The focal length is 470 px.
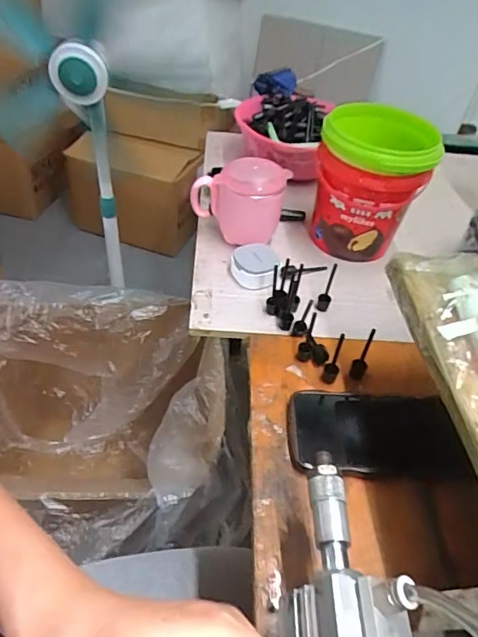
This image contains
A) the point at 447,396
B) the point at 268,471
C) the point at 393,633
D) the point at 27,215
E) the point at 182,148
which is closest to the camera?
the point at 393,633

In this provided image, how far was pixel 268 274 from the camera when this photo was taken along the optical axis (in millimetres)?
535

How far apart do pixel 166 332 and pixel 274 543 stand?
0.575 m

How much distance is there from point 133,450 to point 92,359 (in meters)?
0.294

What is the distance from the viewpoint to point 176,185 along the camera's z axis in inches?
57.68

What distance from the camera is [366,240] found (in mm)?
576

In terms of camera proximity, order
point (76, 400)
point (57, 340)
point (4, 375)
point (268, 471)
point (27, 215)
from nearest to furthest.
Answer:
point (268, 471), point (57, 340), point (4, 375), point (76, 400), point (27, 215)

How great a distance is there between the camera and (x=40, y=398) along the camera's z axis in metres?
1.068

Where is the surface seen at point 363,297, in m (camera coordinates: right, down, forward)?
(0.150, -0.026, 0.564)

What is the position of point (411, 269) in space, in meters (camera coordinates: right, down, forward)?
(0.138, -0.040, 0.377)

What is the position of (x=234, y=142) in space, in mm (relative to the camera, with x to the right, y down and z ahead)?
(-7, -285, 763)

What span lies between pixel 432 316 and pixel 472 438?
9.6 cm

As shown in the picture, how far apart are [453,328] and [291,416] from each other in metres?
0.160

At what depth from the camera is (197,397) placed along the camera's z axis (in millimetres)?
787

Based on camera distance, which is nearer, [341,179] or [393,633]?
[393,633]

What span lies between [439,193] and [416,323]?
51.9 cm

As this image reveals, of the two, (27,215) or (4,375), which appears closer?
(4,375)

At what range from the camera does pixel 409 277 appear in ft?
1.227

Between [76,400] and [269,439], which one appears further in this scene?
[76,400]

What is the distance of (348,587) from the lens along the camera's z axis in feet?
0.800

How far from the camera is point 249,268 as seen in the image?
53.6 centimetres

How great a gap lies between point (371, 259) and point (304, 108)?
269 mm

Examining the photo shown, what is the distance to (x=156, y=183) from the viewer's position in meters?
1.462
